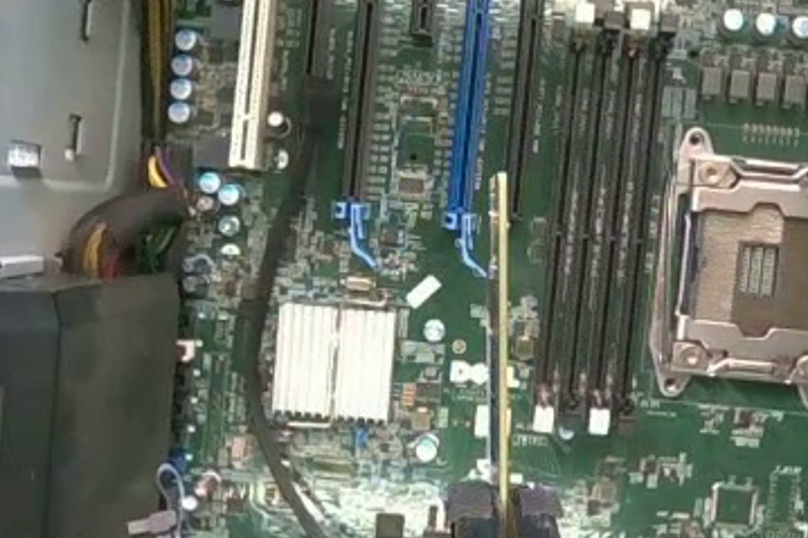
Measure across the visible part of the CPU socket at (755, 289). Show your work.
True size ≈ 8.3 cm
Opposite edges: (746, 380), (768, 162)
Size in the image = √((768 - 746)² + (380 - 162)²) = 219 px
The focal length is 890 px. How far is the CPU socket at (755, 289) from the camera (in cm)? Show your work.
Distance from the camera = focal length × true size / size in the image = 890 × 8.3 / 219 = 33.7 cm
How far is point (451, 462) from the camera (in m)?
0.344
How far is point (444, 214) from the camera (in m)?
0.332
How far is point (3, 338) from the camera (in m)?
0.215
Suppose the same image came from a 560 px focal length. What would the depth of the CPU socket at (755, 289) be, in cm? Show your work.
Distance from the camera = focal length × true size / size in the image = 560 × 8.3 / 219 = 21.2 cm
